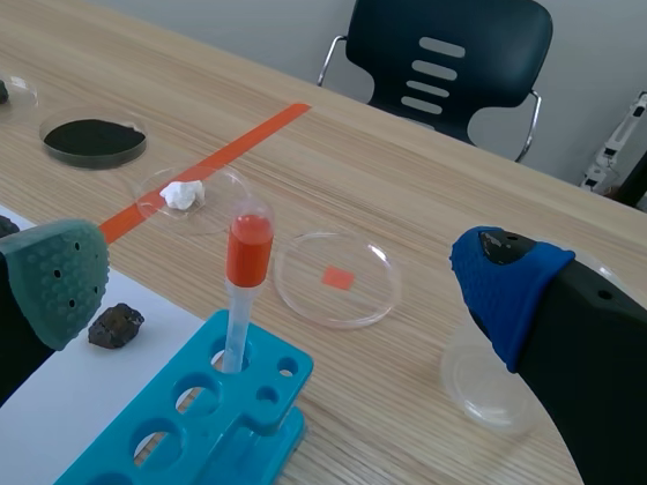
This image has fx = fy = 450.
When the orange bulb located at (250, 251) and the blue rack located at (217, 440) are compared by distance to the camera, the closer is the orange bulb.
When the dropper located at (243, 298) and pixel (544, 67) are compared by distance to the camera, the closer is the dropper located at (243, 298).
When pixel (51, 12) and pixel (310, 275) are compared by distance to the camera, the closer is pixel (310, 275).
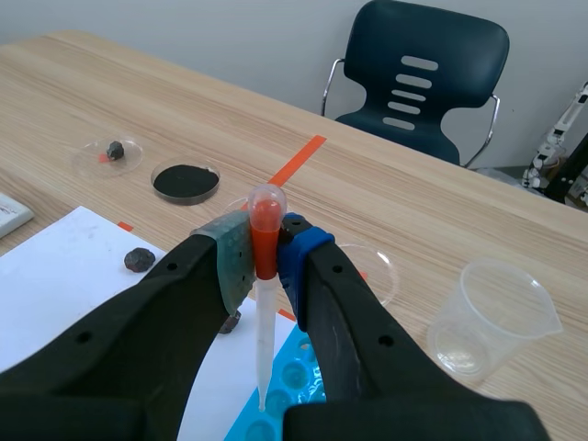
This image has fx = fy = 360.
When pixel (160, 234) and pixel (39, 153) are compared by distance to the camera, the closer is pixel (160, 234).
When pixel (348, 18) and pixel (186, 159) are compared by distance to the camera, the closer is pixel (186, 159).
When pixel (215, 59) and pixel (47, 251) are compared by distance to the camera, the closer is pixel (47, 251).
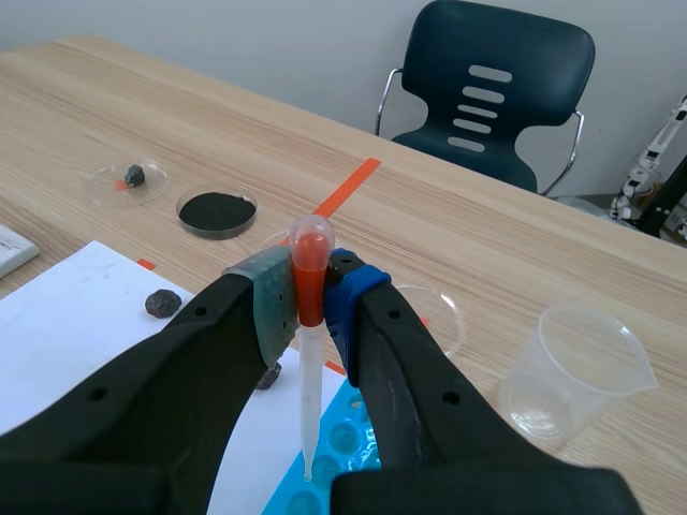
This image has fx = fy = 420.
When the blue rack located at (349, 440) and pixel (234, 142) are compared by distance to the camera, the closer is the blue rack located at (349, 440).
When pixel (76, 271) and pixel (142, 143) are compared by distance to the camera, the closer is pixel (76, 271).
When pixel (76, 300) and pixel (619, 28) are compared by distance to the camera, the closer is pixel (76, 300).
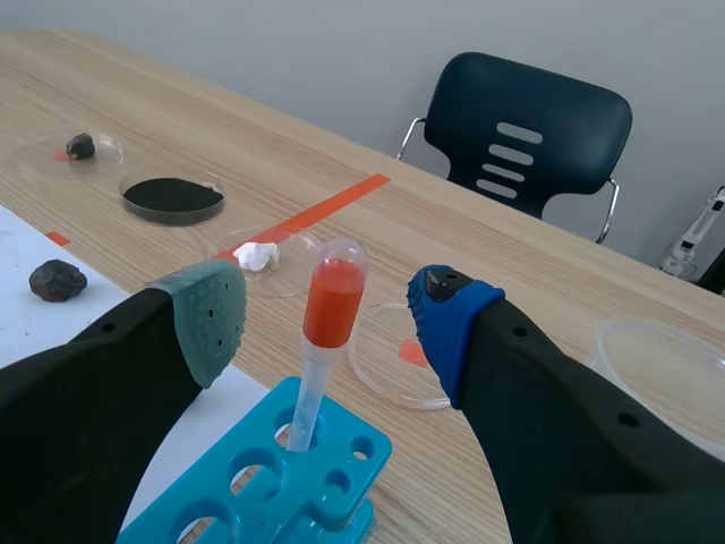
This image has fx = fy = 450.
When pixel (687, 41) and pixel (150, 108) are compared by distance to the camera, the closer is pixel (150, 108).
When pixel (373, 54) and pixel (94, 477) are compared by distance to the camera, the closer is pixel (94, 477).
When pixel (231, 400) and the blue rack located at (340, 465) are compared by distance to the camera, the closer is the blue rack located at (340, 465).
